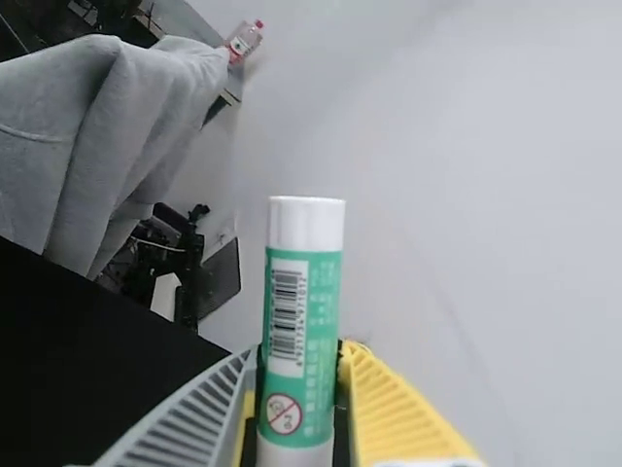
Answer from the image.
What's the as-the-crow-flies distance from the point at [270, 41] to the glue stick at pixel [305, 282]? Give it in inches.
approx. 58.4 inches
Depth comparison between the point at [256, 83] and the glue stick at pixel [305, 282]: which is farther?
the point at [256, 83]
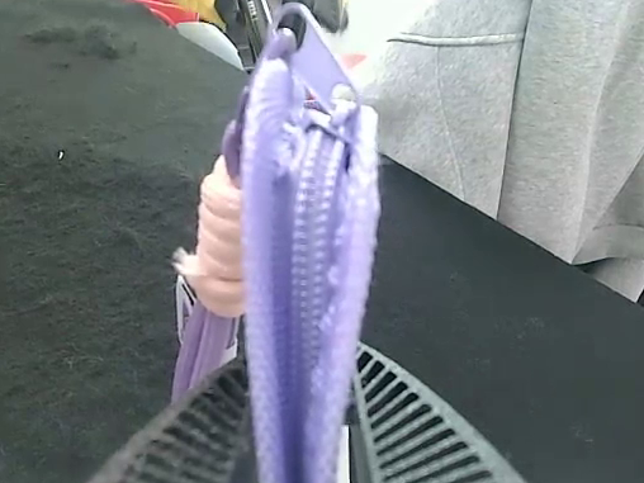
What's the as-the-crow-flies distance from the point at [315, 298] to the point at [516, 398]? Give it in inches.
approx. 11.3 inches
Depth comparison between the point at [112, 136] and the point at [516, 398]: which is farther?
the point at [112, 136]
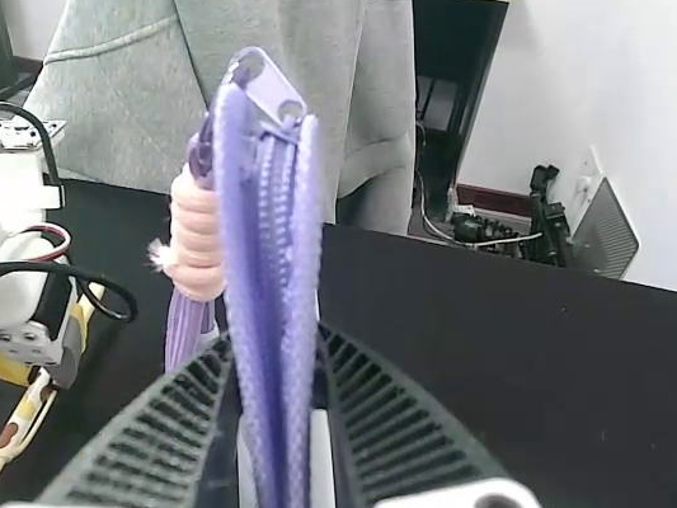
What's the as-the-crow-flies distance from the point at [593, 488] to the point at [473, 313]? Give it in inches.
approx. 5.2 inches
Depth comparison between the point at [593, 488] and the point at [131, 26]: which is farther?
the point at [131, 26]
